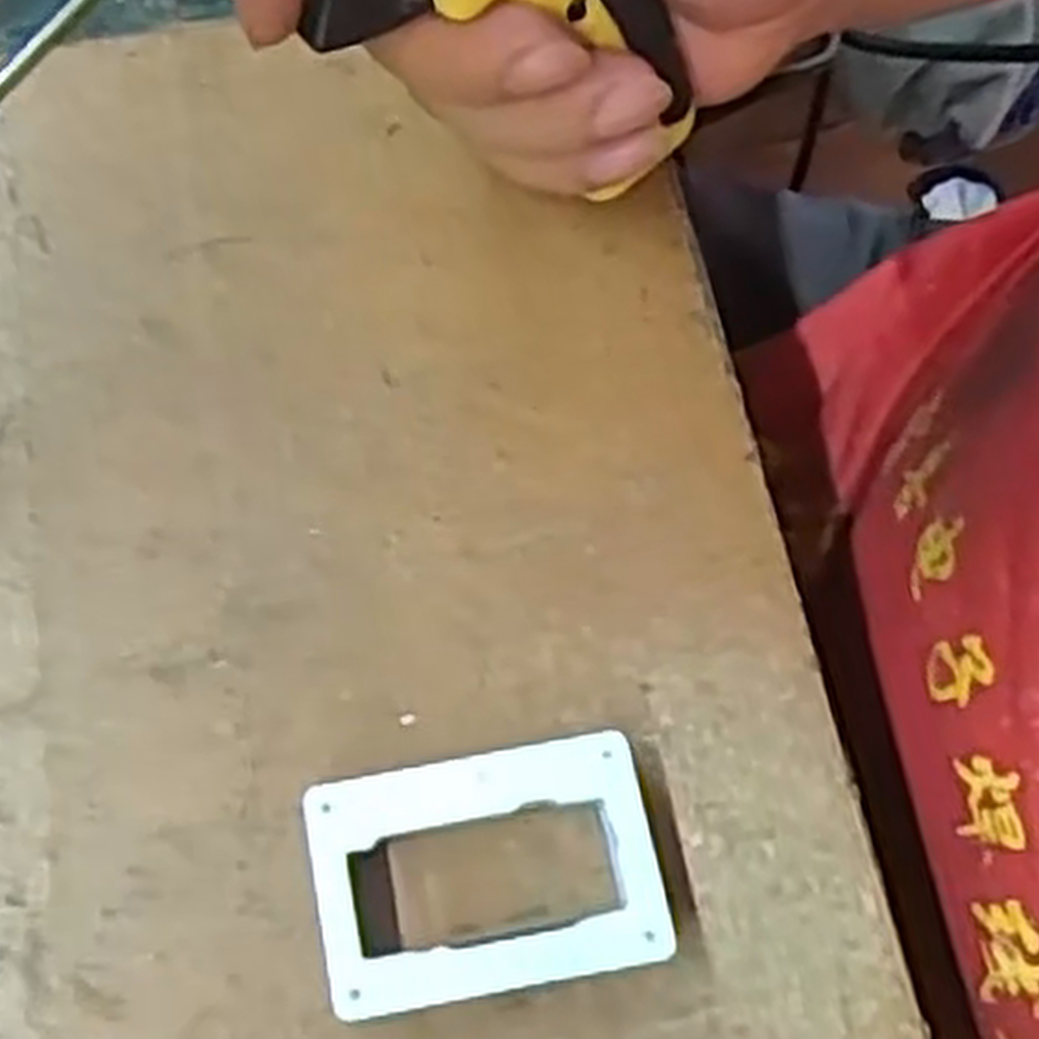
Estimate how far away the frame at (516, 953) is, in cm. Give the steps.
Opposite edges: (314, 909), (656, 844)
Real size ≈ 6.4 cm
Apparent size = √((656 - 314)² + (909 - 844)²) = 348 px
Focal length ≈ 1400 px
Distance from the camera = focal length · real size / apparent size = 1400 · 6.4 / 348 = 25.7 cm
